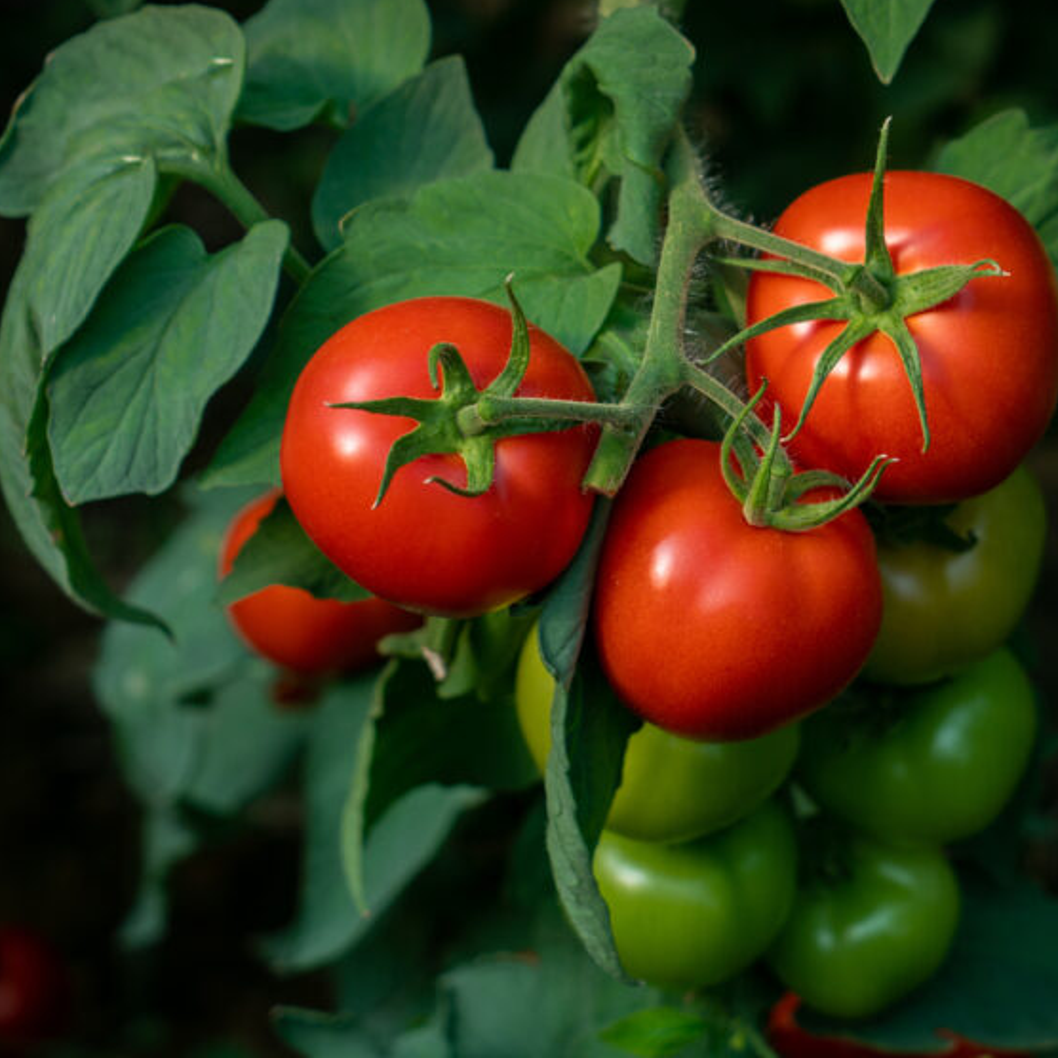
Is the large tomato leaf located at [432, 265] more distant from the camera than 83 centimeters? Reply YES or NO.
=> NO
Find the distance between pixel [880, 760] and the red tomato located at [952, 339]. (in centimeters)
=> About 13.8 centimeters, straight-line.
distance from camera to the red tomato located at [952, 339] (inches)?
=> Estimated at 16.8 inches.
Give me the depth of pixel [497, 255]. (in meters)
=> 0.458 meters from the camera.
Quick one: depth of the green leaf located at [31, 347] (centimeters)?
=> Around 46.9 centimeters.
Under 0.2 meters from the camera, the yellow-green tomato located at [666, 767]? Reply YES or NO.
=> NO
